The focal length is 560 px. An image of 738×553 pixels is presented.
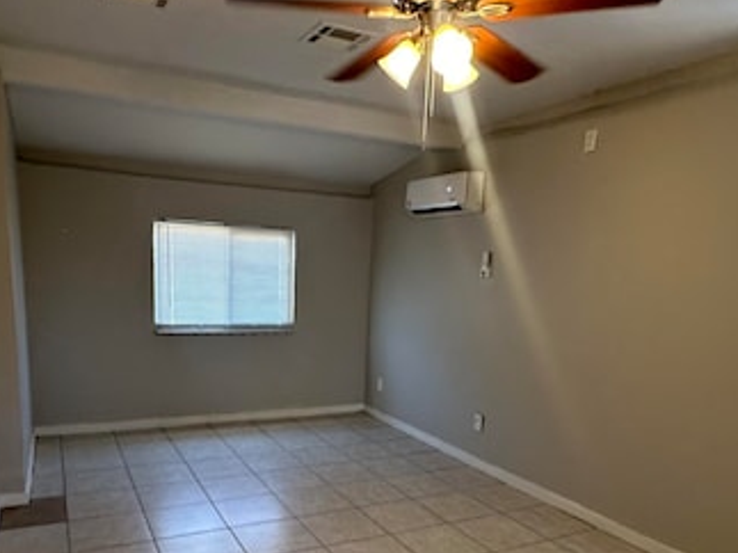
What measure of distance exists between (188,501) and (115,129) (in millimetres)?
2474

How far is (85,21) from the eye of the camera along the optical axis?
2632 millimetres

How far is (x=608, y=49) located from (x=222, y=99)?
1.99m

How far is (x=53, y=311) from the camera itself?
165 inches

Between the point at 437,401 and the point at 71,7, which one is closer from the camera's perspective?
the point at 71,7

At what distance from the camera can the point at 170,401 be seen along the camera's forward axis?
4597 millimetres

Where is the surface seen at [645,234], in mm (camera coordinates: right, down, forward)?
(1389, -172, 2973)

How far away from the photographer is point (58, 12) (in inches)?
100

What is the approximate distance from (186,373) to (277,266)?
1223mm

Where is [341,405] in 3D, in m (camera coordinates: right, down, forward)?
(-0.27, 1.29, 5.31)

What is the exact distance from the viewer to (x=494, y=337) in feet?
12.6

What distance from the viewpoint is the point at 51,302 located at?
418 centimetres

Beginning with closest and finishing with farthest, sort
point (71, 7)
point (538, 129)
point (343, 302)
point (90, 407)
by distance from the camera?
point (71, 7)
point (538, 129)
point (90, 407)
point (343, 302)

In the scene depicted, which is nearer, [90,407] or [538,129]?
[538,129]

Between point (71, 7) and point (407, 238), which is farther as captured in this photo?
point (407, 238)

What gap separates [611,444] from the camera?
9.92 ft

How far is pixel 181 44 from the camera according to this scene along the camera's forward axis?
112 inches

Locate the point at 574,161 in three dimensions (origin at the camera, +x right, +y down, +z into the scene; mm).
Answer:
(1149, -598, 3376)

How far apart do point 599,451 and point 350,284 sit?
2.80 meters

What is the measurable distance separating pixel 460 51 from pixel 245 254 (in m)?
3.30

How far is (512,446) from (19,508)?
9.82 ft

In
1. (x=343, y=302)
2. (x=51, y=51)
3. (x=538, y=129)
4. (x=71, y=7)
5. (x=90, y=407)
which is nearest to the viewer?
(x=71, y=7)

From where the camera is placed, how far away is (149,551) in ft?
8.24
